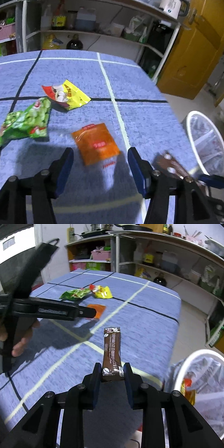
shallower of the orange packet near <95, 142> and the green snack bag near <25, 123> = green snack bag
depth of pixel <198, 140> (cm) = 34
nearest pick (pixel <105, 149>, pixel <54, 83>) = pixel <105, 149>
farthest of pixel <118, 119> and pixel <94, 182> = pixel <118, 119>
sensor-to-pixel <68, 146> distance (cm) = 12
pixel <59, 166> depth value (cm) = 8
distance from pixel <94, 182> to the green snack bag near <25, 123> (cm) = 9
